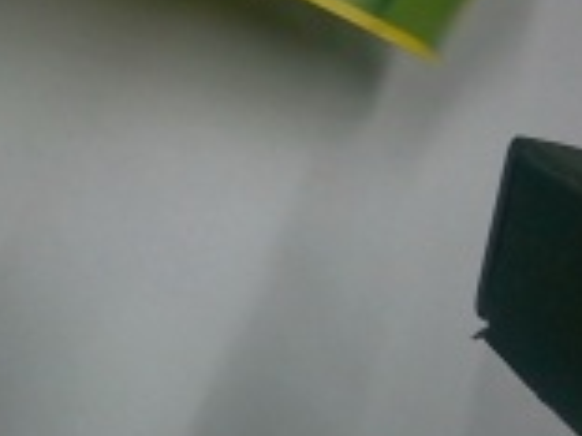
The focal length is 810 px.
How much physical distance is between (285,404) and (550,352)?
46 millimetres

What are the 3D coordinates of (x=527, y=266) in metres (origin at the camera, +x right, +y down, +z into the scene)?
(0.026, 0.005, 0.098)

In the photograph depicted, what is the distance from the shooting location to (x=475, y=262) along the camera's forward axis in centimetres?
15.5

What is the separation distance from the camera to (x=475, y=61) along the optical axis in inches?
7.17

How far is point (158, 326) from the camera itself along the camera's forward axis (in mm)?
127

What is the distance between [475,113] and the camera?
0.17m

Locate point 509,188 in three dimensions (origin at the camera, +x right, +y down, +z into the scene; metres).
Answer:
(0.024, -0.003, 0.100)

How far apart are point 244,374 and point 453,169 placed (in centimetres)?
6.2

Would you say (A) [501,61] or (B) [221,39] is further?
(A) [501,61]

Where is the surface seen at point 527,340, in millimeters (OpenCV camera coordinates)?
(26, 14, 98)

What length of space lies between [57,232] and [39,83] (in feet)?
0.10

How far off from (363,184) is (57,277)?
6.0 centimetres

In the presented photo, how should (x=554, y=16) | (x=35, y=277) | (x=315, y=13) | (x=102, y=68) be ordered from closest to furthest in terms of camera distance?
(x=35, y=277)
(x=102, y=68)
(x=315, y=13)
(x=554, y=16)

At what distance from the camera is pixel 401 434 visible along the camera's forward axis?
13.3 centimetres

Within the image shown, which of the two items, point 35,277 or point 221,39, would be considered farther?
point 221,39

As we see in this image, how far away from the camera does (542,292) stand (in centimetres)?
9.6

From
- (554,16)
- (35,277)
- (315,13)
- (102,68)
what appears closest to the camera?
(35,277)

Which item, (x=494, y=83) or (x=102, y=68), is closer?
(x=102, y=68)

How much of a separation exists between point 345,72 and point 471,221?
1.49 inches

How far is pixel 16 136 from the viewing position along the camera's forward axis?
0.441 feet

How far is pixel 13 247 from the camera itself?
0.407 feet

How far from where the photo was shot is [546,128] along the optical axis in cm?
17.9

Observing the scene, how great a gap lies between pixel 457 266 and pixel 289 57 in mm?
51
